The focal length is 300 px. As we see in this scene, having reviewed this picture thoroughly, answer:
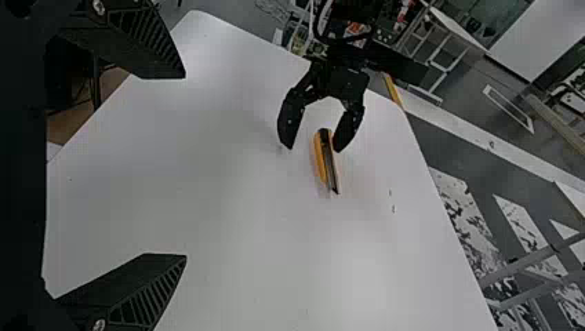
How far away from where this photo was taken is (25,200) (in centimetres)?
7.7

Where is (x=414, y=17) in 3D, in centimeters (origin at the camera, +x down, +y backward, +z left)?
(-173.7, -351.2, -138.4)

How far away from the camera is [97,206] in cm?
29.1

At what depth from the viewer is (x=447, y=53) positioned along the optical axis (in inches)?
193.67

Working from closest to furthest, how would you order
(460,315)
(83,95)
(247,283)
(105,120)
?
(247,283), (105,120), (460,315), (83,95)

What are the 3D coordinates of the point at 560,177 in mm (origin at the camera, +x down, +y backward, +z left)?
(165, -3752, -3329)

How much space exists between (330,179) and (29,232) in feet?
1.327

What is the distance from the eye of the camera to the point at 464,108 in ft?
12.816

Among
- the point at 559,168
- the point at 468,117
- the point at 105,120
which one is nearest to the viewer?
the point at 105,120

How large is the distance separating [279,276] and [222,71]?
1.299 feet

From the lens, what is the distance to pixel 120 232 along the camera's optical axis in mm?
284

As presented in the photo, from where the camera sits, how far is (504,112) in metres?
4.822

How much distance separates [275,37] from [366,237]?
2.204m

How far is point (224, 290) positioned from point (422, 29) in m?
4.477

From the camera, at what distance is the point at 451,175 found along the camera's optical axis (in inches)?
95.40

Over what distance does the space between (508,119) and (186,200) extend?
5501 millimetres

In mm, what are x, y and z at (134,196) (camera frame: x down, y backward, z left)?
(34, -315, 172)

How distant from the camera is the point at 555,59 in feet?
21.343

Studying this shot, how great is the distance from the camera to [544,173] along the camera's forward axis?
3.576 meters

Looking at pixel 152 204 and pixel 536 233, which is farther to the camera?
pixel 536 233

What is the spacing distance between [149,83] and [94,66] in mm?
715

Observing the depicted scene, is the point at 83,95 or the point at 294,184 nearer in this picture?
the point at 294,184
